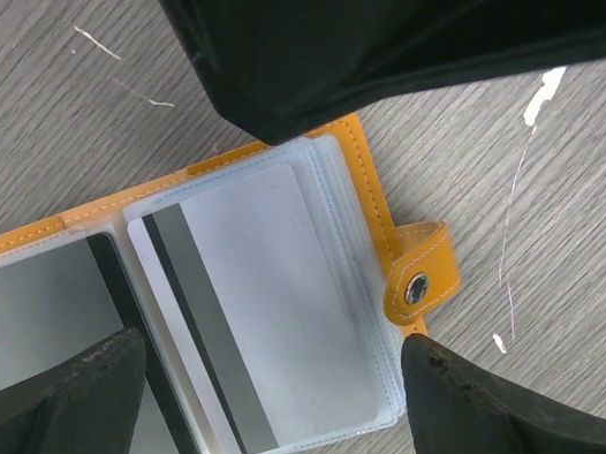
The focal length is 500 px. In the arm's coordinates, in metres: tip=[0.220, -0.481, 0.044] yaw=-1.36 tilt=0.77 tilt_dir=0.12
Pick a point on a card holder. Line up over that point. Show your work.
Card holder: pixel (248, 258)
Going straight down, the gripper lands at: (270, 334)
Gap right in the image ≈ -0.006 m
Gap up in the image ≈ 0.024 m
Image right, in the arm's axes = (cos(yaw), sin(yaw)) = (cos(-1.36), sin(-1.36)) = (0.209, -0.978)
Image up, in the arm's axes = (-sin(yaw), cos(yaw)) = (0.978, 0.209)
Move = gap right × image right + gap up × image up = -0.006 × (0.209, -0.978) + 0.024 × (0.978, 0.209) = (0.022, 0.011) m
New position = tip + move = (0.220, -0.481) + (0.022, 0.011) = (0.242, -0.470) m
Length of the move = √(0.022² + 0.011²) = 0.025 m
Lined up before moving (within 0.02 m)? 0.025 ≥ 0.02, so no
